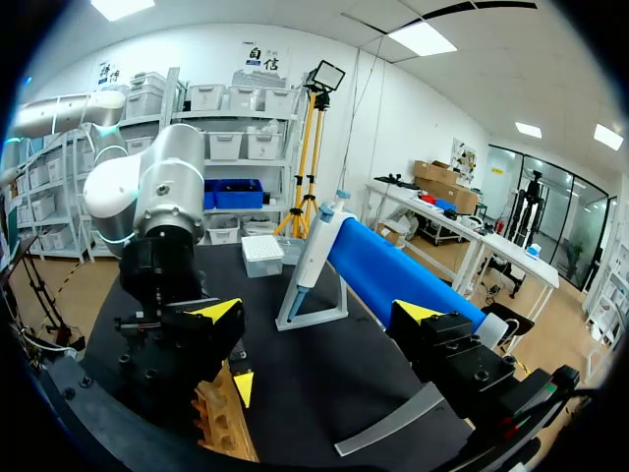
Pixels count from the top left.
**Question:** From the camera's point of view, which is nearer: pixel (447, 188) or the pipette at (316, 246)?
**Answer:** The pipette at (316, 246)

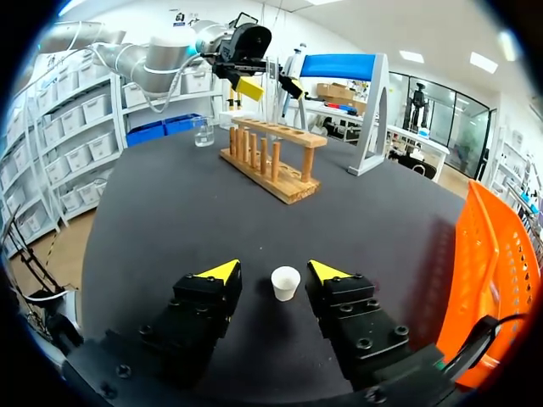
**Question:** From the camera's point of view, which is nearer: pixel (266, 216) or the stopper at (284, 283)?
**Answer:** The stopper at (284, 283)

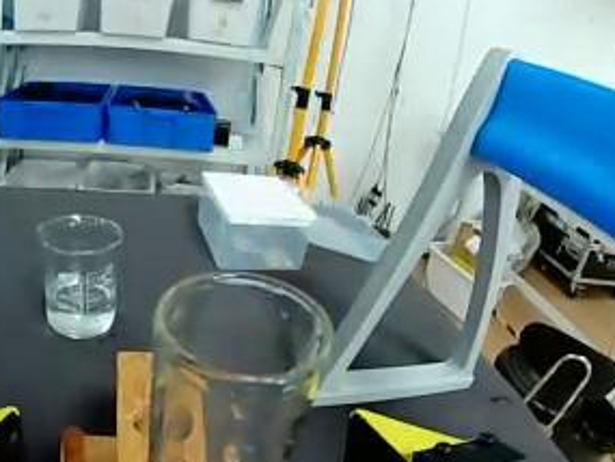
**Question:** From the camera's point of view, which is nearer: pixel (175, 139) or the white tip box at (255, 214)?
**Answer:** The white tip box at (255, 214)

